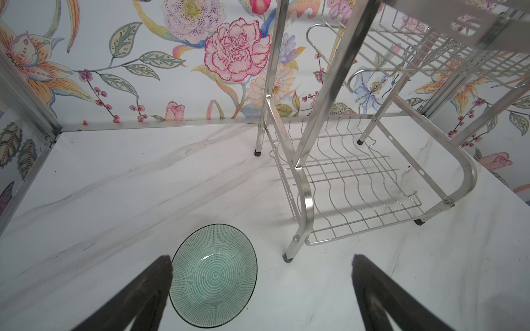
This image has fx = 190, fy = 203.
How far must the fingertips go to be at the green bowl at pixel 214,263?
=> Looks like 8.9 inches.
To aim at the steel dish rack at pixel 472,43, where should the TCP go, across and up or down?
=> Roughly 4.0 inches right and 3.7 inches up.
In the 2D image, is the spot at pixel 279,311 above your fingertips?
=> No.
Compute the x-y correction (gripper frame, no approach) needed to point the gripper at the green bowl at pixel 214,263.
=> Move the gripper 2.8 inches left and 6.8 inches down.
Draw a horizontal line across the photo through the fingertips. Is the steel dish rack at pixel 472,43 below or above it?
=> In the photo, the steel dish rack at pixel 472,43 is above the fingertips.
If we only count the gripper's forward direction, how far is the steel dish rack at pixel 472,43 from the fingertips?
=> 1.6 inches ahead.
